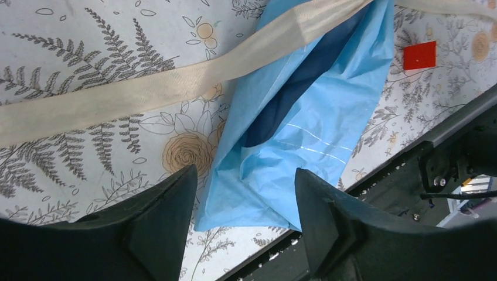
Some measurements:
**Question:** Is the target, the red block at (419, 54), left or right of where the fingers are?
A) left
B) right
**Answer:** B

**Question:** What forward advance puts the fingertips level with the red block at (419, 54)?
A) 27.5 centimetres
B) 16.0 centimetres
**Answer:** B

